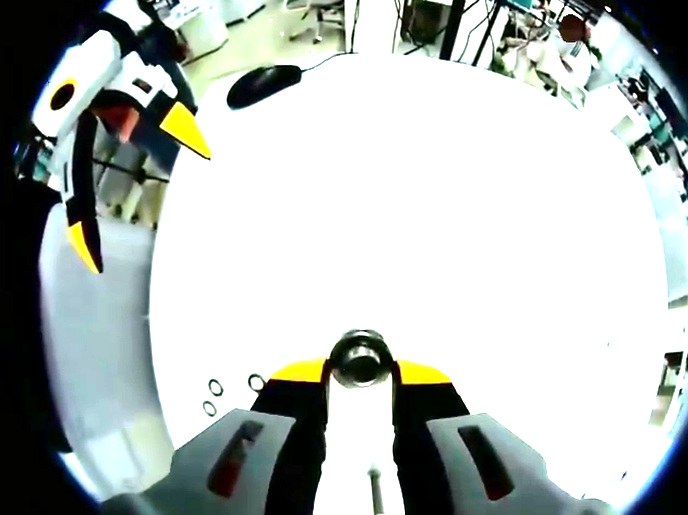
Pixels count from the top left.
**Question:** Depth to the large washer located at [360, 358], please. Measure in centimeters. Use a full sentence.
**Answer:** Relative to the camera, the large washer located at [360, 358] sits at a depth of 11.1 cm.

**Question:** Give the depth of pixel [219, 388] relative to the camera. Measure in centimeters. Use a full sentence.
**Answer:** Seen from the camera, pixel [219, 388] lies at a depth of 16.6 cm.

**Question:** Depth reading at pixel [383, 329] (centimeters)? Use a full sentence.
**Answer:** Pixel [383, 329] sits 17.2 cm from the camera.

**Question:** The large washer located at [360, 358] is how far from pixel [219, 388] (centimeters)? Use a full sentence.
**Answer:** Measured in 3D, the distance from pixel [219, 388] to the large washer located at [360, 358] is 15.1 cm.

